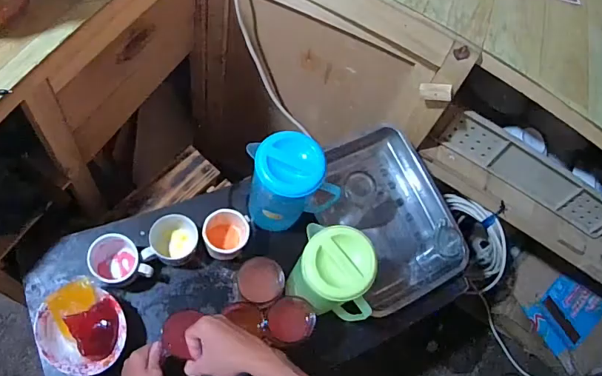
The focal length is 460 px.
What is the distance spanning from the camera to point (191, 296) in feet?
2.54

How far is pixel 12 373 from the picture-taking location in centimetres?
116.7

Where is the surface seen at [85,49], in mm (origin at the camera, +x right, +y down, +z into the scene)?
(-344, -221, 650)

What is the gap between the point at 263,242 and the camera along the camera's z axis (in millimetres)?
827

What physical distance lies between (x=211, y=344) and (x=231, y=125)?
2.586ft

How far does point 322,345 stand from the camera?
0.82 metres

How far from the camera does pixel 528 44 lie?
763 millimetres

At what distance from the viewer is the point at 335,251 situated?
0.64 meters

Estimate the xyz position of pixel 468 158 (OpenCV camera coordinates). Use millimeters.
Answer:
(390, -51, 1006)

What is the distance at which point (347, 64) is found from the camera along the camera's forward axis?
37.08 inches

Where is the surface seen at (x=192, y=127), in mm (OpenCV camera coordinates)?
(-313, -175, 1282)

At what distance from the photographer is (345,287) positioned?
63.3 cm

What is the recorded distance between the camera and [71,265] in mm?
737
